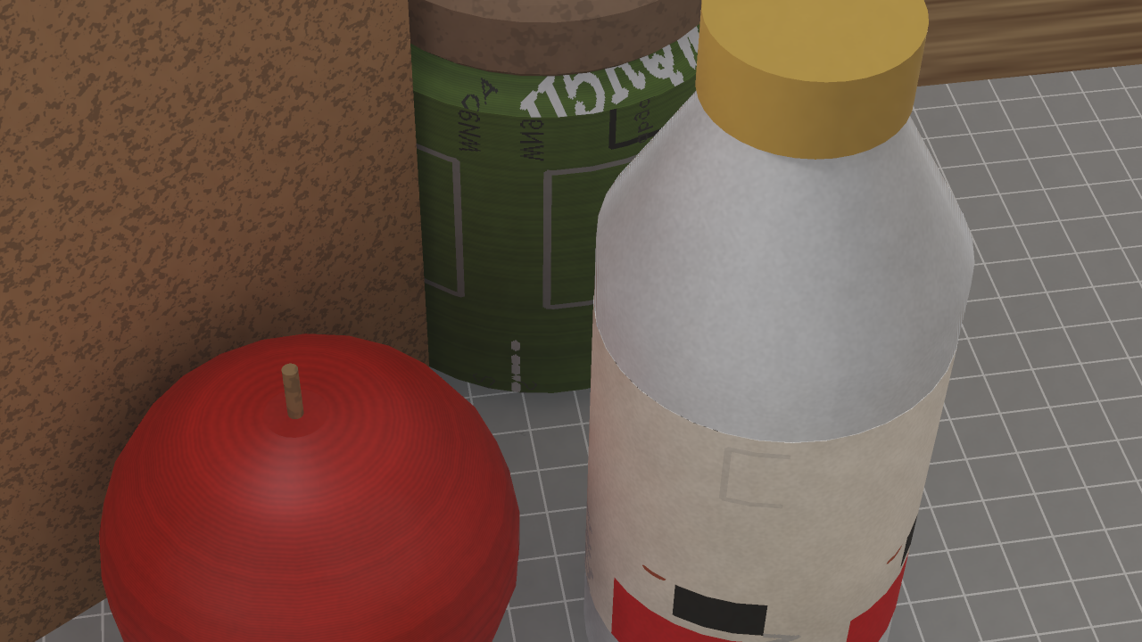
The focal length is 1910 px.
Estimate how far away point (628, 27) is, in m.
0.323
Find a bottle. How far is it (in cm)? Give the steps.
Position in the image: (772, 336)
Edges: (593, 315), (960, 327)
Apparent span = sqrt((960 - 593)^2 + (327 - 315)^2) = 367 px
True span: about 5.4 cm
Distance = focal length * true span / apparent span = 1910 * 5.4 / 367 = 28.1 cm
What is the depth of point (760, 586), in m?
0.299
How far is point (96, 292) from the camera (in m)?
0.305
